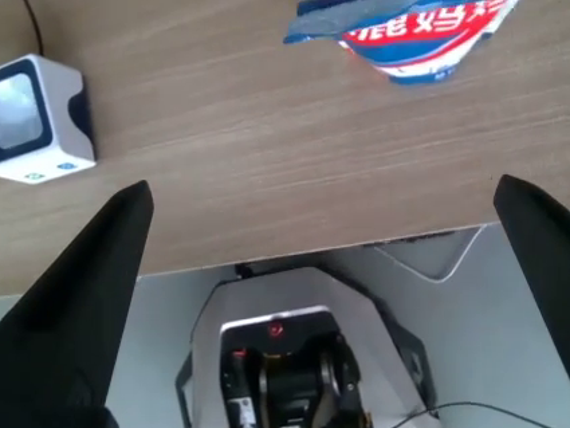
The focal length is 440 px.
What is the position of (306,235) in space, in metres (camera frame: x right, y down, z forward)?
(0.020, 0.020, 0.415)

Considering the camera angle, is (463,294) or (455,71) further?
(463,294)

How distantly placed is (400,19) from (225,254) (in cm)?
26.2

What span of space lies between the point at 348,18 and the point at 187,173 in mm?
236

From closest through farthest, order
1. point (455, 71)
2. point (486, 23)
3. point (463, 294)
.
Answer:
point (486, 23) < point (455, 71) < point (463, 294)

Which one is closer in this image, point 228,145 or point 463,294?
point 228,145

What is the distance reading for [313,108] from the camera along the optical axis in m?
0.416

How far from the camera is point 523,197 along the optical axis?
4.36 inches

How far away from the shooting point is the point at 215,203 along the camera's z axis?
442mm

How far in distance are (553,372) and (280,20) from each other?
0.977m

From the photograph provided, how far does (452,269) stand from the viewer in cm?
102.6

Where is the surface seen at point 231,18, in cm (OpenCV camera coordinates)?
(-5.4, -19.9, 44.5)

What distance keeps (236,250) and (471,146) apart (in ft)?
0.773

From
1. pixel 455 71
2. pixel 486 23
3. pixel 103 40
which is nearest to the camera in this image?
pixel 486 23

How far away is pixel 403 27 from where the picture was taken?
0.979ft

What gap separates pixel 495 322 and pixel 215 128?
857 mm

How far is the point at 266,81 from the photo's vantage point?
43.1cm

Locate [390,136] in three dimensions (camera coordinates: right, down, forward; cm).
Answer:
(9.6, -7.0, 39.6)

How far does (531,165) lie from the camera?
366 millimetres

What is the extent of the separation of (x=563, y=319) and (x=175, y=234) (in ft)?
1.311

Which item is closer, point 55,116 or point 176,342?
point 55,116

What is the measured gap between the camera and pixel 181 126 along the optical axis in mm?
456

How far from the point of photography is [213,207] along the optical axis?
17.41 inches
